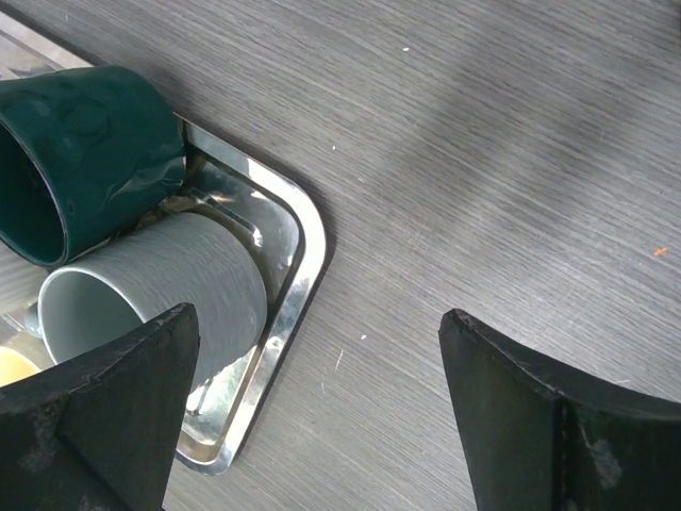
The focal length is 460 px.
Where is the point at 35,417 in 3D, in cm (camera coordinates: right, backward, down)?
(-4.4, -6.5, 2.4)

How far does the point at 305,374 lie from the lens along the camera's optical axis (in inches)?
11.62

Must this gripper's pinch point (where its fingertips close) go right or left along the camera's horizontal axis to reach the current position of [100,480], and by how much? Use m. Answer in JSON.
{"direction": "left", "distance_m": 0.037}

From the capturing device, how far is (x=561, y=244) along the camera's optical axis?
209mm

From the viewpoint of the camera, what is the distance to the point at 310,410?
0.996 ft

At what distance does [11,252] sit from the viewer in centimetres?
24.9

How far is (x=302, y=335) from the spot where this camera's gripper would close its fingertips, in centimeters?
14.1

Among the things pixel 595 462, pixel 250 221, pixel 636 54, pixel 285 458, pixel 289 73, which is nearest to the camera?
pixel 595 462

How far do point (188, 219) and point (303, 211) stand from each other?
0.072m

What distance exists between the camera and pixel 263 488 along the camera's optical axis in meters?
0.350

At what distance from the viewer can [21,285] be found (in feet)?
0.847

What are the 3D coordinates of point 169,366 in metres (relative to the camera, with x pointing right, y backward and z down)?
(-0.045, -0.120, 0.029)

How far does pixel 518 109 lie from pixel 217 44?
0.517 ft

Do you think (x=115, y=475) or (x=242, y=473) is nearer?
(x=115, y=475)

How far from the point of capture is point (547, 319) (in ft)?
0.730

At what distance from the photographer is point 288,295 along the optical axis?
0.272m

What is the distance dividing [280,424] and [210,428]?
66 mm

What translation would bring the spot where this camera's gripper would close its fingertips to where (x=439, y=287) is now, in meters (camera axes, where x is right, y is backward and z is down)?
(0.059, -0.090, -0.003)

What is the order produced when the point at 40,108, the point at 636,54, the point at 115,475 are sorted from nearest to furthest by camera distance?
1. the point at 115,475
2. the point at 636,54
3. the point at 40,108

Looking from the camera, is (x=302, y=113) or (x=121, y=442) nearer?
(x=121, y=442)

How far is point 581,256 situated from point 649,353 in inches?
2.15

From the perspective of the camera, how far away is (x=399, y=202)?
0.766 feet

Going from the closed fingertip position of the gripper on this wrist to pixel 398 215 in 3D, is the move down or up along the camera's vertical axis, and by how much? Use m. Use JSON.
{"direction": "up", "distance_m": 0.040}

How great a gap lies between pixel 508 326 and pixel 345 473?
159mm

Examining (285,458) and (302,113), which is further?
(285,458)

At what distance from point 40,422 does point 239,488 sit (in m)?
0.338

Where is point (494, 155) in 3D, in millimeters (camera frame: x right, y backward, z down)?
(69, -209, -45)
